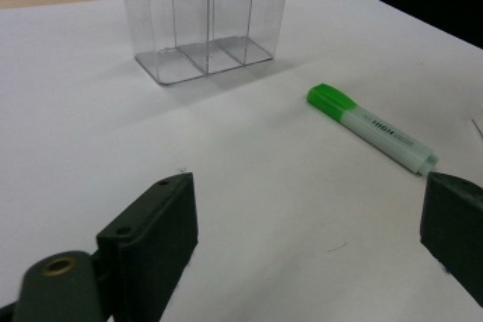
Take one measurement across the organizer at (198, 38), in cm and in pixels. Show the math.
Physical size ≈ 13.2 cm
Opposite edges: (132, 42), (276, 42)
Apparent size = 276 - 132 = 144 px
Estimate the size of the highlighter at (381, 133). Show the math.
Physical size ≈ 11.8 cm
Opposite edges: (313, 88), (431, 167)
Apparent size = √((431 - 313)² + (167 - 88)²) = 142 px
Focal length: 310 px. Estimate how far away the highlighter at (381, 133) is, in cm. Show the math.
Distance = focal length · physical size / apparent size = 310 · 11.8 / 142 = 25.8 cm
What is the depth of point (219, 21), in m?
0.246
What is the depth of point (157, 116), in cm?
22.9
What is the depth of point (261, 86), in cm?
28.5
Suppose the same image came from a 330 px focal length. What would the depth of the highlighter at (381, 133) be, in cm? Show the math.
Distance = focal length · physical size / apparent size = 330 · 11.8 / 142 = 27.4 cm
